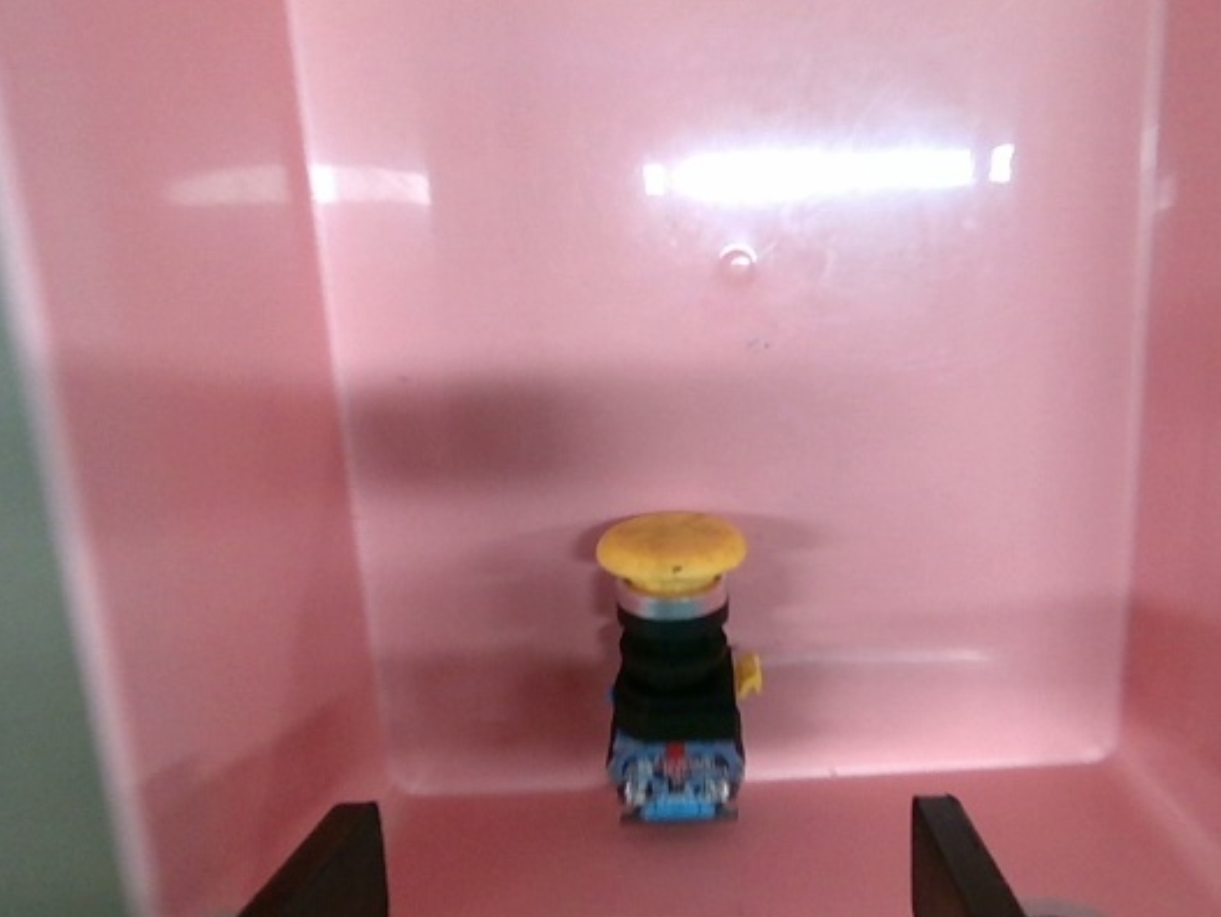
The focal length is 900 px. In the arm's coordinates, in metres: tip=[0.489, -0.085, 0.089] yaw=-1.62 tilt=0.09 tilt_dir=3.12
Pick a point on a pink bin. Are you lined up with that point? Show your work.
Pink bin: pixel (727, 186)
Spot straight below the gripper: (663, 665)
Error right in the picture ≈ 0.018 m
Error up in the picture ≈ 0.121 m
Picture right, in the arm's axes = (cos(yaw), sin(yaw)) = (cos(-1.62), sin(-1.62)) = (-0.049, -0.999)
Picture up, in the arm's axes = (-sin(yaw), cos(yaw)) = (0.999, -0.049)
Move = error right · picture right + error up · picture up = 0.018 · (-0.049, -0.999) + 0.121 · (0.999, -0.049) = (0.120, -0.024) m
New position = tip + move = (0.489, -0.085) + (0.120, -0.024) = (0.609, -0.109) m
Length of the move = √(0.120² + (-0.024)²) = 0.122 m
Lined up (within 0.02 m)? 0.122 ≥ 0.02, so no
